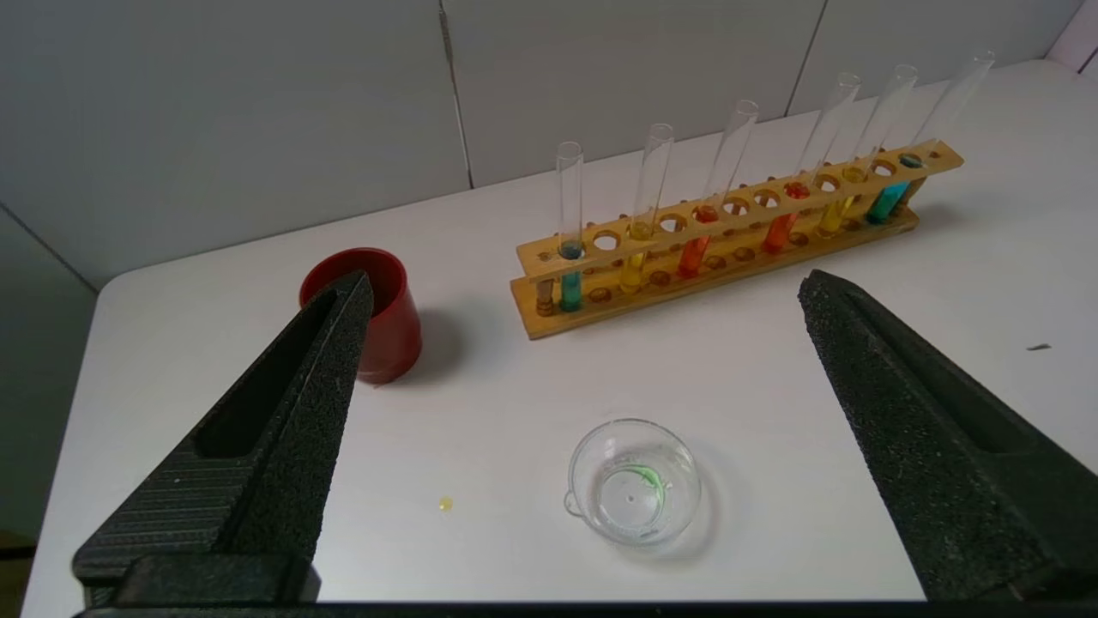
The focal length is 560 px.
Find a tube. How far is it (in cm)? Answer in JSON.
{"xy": [745, 114], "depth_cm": 37.8}
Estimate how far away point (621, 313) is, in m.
0.50
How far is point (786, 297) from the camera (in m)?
0.51
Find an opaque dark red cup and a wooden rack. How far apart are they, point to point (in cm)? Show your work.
Opaque dark red cup: at (395, 342), depth ~ 43.3 cm
Wooden rack: at (738, 258), depth ~ 52.3 cm
Gap across the image ~ 30.9 cm
Depth gap = 52.3 - 43.3 = 9.0 cm
Straight-line distance = sqrt(gap across the image**2 + depth gap**2) = sqrt(30.9**2 + 9.0**2) = 32.2 cm
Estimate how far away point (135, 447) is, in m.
0.44
